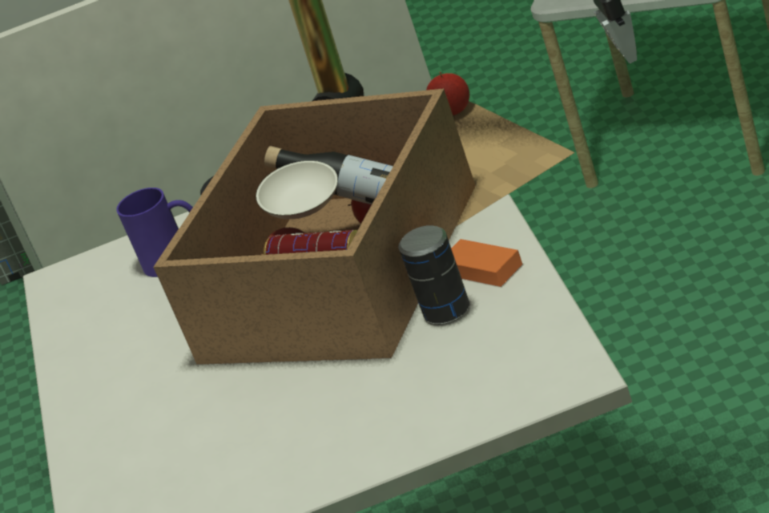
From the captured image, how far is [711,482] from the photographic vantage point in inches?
136.42

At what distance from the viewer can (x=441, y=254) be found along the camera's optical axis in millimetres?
2555

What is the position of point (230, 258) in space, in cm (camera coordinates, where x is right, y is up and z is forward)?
(-20.4, -0.3, 257.9)

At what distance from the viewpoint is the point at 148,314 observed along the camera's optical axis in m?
2.857

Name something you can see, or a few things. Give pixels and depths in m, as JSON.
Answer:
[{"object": "can", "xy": [434, 274], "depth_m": 2.562}, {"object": "bowl", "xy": [297, 190], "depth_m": 2.763}]

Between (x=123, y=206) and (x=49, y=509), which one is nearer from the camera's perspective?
(x=123, y=206)

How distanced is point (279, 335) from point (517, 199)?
6.162 ft

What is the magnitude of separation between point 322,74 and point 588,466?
1066mm

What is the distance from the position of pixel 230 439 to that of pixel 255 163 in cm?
49.6

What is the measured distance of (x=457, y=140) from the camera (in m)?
2.824

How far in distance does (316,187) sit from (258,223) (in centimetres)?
14.7

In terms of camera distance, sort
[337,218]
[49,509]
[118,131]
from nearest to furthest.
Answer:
[337,218], [118,131], [49,509]

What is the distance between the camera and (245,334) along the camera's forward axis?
2.643 meters

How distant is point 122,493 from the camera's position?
251.6cm

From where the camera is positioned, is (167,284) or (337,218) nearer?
(167,284)

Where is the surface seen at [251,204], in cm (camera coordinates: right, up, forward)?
(-19.4, 7.6, 284.9)

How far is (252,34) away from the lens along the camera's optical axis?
3.302 m

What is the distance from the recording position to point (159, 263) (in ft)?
8.611
